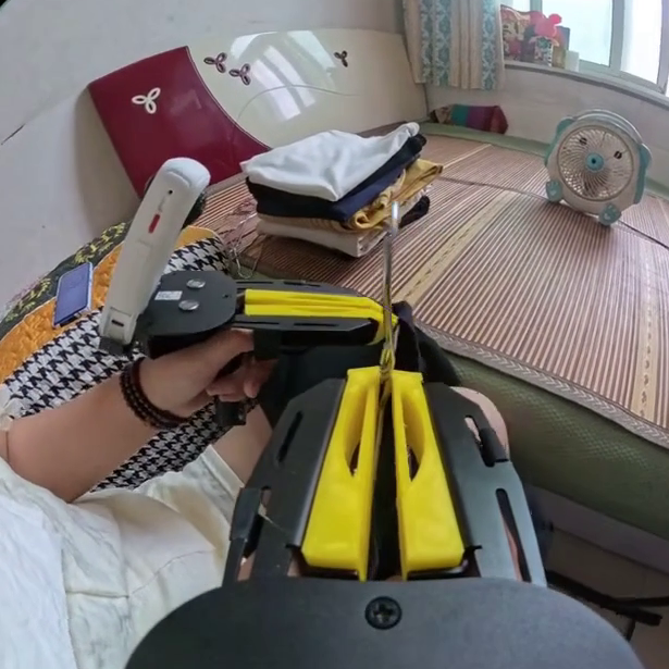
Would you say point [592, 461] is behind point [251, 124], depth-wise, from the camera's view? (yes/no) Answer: No
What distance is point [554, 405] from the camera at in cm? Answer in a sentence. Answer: It's about 39.3 centimetres away.
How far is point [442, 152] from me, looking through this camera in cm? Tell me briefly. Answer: Close to 139.2 centimetres.
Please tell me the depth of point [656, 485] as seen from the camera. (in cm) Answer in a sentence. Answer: It's about 25.7 centimetres away.
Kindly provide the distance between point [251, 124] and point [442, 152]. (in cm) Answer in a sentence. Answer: I'd say 92.8 centimetres.
